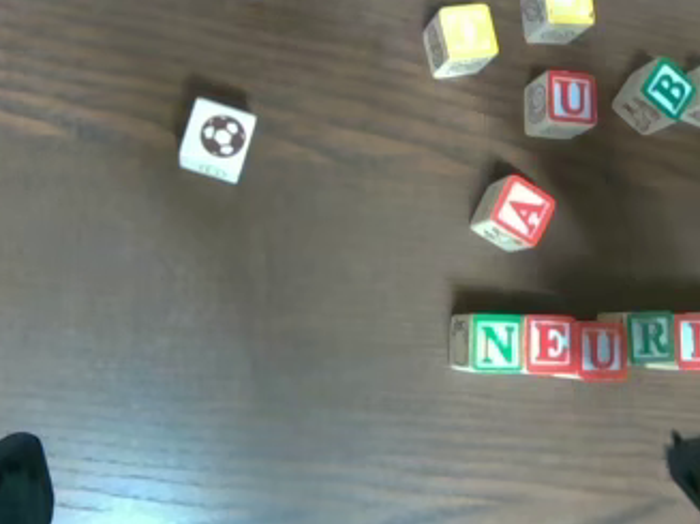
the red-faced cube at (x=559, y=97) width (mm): 39
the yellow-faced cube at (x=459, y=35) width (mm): 40
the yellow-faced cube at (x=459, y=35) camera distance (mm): 378
